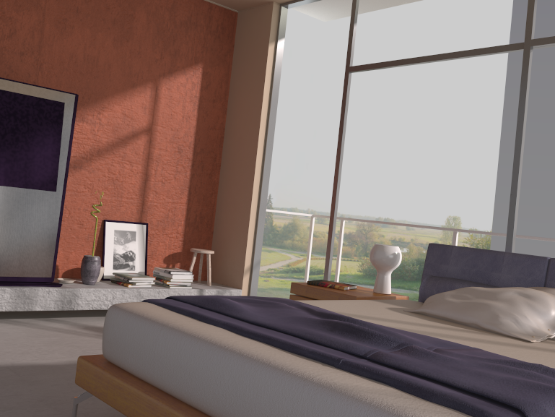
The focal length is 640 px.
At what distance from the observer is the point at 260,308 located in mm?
2947

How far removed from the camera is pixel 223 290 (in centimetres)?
617

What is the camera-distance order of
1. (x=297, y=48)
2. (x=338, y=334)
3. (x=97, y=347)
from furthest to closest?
(x=297, y=48) > (x=97, y=347) > (x=338, y=334)

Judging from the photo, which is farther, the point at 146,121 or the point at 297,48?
the point at 297,48

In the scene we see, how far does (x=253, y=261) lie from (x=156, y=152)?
1.44 m

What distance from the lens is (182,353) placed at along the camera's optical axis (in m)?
2.35

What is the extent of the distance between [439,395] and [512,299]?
5.64 feet

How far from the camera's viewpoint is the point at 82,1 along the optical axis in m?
5.65

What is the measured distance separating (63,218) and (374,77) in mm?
19255

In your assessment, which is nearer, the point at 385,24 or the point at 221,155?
the point at 221,155

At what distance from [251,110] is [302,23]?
17.9 meters

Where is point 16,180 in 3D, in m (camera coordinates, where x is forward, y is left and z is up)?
(4.94, 2.02, 0.22)

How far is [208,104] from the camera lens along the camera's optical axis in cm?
662

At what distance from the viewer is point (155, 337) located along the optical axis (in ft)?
8.22

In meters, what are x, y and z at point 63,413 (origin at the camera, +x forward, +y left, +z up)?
(3.02, 1.00, -0.96)

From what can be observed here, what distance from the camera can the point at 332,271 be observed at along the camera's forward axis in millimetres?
23352

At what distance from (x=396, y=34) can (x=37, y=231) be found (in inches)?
811

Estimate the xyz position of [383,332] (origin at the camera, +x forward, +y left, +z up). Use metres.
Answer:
(2.58, -0.42, -0.50)

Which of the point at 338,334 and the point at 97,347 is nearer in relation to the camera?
the point at 338,334

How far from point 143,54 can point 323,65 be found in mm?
17960

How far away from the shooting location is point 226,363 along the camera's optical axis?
7.10ft

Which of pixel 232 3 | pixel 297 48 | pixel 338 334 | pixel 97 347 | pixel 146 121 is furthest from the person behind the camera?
pixel 297 48

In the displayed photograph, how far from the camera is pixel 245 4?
6.55m
